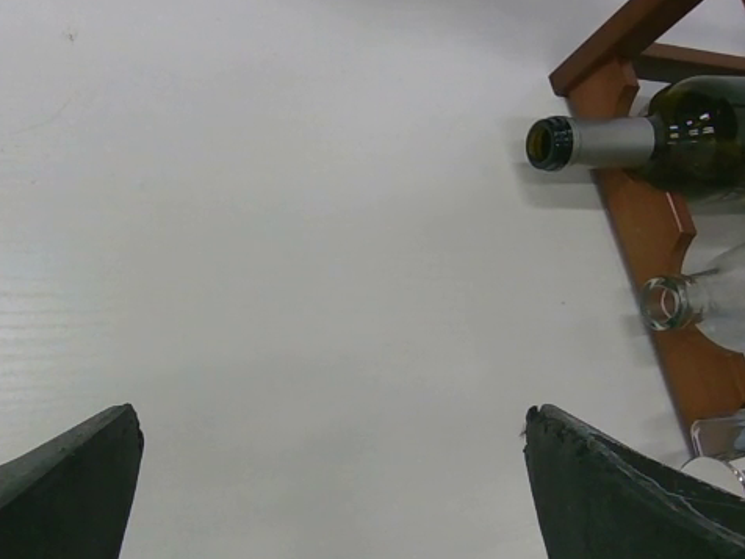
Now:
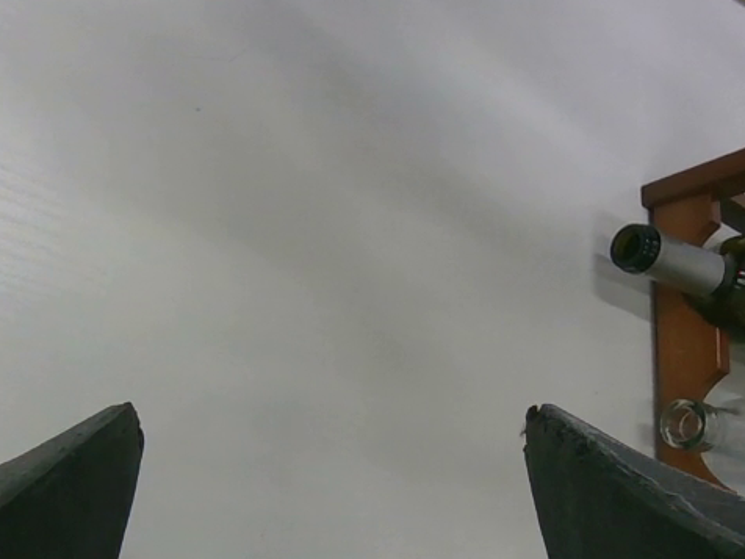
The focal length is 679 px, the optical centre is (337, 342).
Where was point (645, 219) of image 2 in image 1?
[561, 109]
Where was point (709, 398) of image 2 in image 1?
[687, 265]
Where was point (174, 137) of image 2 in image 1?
[18, 215]
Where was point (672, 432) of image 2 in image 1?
[655, 316]
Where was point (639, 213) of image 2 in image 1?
[554, 104]
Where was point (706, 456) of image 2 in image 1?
[703, 326]
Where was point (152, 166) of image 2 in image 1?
[4, 252]
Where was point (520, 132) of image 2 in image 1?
[393, 71]
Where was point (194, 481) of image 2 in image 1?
[146, 540]
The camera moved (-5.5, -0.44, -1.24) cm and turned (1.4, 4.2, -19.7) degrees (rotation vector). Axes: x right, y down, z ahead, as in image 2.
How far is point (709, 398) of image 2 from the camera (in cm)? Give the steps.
Same point in image 1: (687, 265)
Lens distortion: small
Corrected for the turn = (687, 265) rotated by (-1.4, -4.2, 19.7) degrees = (629, 394)
Shift in x = 629 - 709 = -80 px
Pixels from centre = 629 - 337 = 292 px
Depth = (focal length * move right - pixels from centre * move ahead) / shift = (679 * (-5.5) - 292 * (-1.24)) / (-80) = (-3734.5 - (-362.08)) / (-80) = -3372.42 / (-80) = 42.2 cm
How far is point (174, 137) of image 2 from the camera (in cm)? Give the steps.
Same point in image 1: (18, 215)
Lens distortion: small
Corrected for the turn = (18, 215) rotated by (-1.4, -4.2, 19.7) degrees = (20, 116)
Shift in x = 20 - 174 = -154 px
Pixels from centre = 20 - 337 = -317 px
Depth = (focal length * move right - pixels from centre * move ahead) / shift = (679 * (-5.5) - (-317) * (-1.24)) / (-154) = (-3734.5 - 393.08) / (-154) = -4127.58 / (-154) = 26.8 cm
